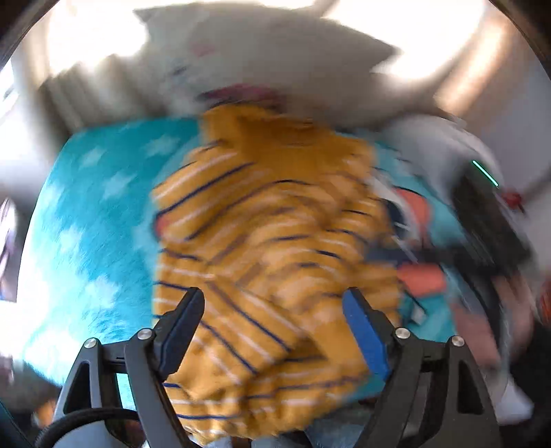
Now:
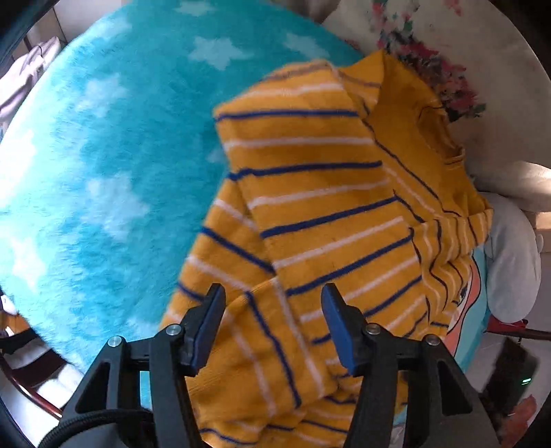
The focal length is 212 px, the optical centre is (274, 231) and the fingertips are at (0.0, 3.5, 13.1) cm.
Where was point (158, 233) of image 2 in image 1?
[129, 295]
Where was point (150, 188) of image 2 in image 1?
[117, 276]
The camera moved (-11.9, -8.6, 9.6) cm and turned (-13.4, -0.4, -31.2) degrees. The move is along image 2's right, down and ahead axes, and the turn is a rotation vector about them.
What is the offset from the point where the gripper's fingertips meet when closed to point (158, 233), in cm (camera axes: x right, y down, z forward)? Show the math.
Match in image 1: (129, 295)
Lens distortion: too large to triangulate
Depth by eye ≈ 15.0 cm
Right of the camera ≈ -9.2 cm
Down from the camera ≈ 0.2 cm
Offset = (right, down, depth) - fingertips = (-9.2, 0.2, 15.0) - (0.0, 3.5, 13.1) = (-9.2, -3.3, 1.9) cm
Would the fingertips close on that exact spot? no
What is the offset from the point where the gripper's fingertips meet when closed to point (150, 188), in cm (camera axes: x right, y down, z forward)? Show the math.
Match in image 1: (117, 276)
Lens distortion: too large to triangulate
Depth by eye ≈ 14.8 cm
Right of the camera ≈ -10.0 cm
Down from the camera ≈ -3.5 cm
Offset = (right, down, depth) - fingertips = (-10.0, -3.5, 14.8) - (0.0, 3.5, 13.1) = (-10.0, -7.0, 1.7) cm
Would the fingertips close on that exact spot? no
